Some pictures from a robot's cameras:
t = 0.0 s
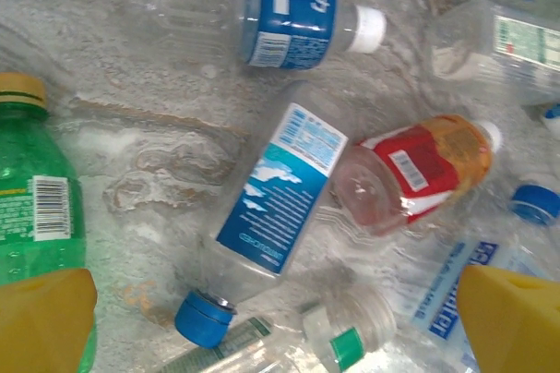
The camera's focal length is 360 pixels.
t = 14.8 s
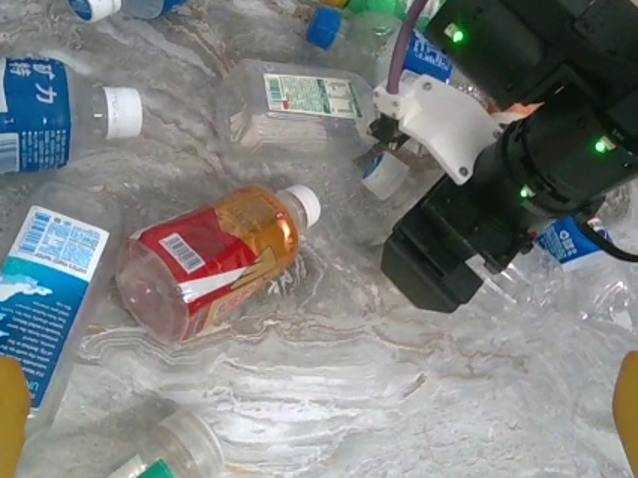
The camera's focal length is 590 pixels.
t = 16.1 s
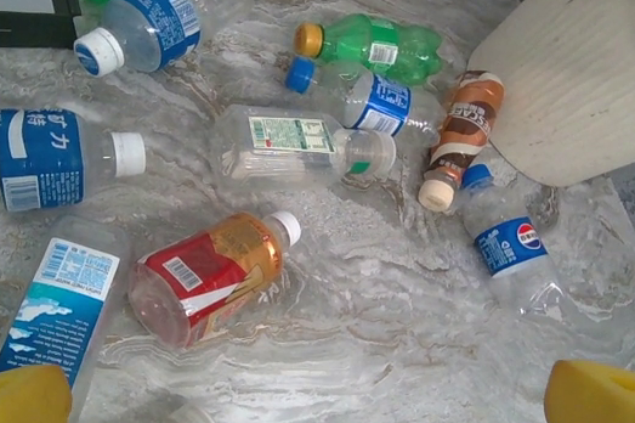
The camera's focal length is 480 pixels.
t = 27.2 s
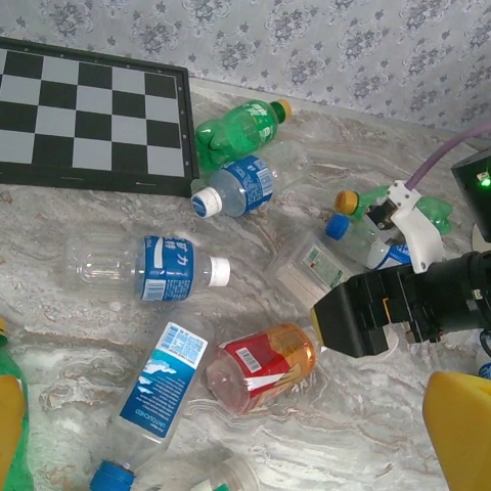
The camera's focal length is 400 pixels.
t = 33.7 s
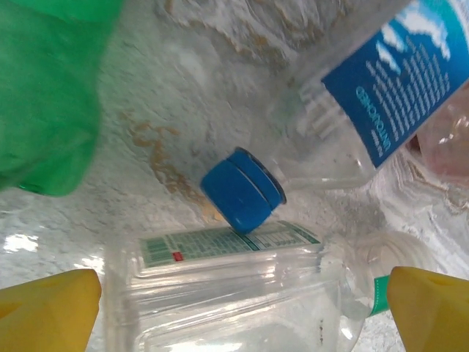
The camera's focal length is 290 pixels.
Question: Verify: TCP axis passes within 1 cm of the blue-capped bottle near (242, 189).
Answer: no

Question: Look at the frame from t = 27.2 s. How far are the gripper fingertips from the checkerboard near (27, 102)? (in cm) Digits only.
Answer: 44.7

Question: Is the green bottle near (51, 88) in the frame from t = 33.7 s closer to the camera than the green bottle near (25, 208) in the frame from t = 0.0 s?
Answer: yes

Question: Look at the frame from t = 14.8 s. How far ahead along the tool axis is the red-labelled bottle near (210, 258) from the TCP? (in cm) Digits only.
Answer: 19.0

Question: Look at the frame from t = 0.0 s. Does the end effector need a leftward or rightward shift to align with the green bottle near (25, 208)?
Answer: left

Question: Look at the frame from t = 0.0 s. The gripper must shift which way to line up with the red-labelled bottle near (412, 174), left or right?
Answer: right

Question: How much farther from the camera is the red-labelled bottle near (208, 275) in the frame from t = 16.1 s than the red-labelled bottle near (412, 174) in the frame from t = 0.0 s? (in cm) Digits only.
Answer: 8.5

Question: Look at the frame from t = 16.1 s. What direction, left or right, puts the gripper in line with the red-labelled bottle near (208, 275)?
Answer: left

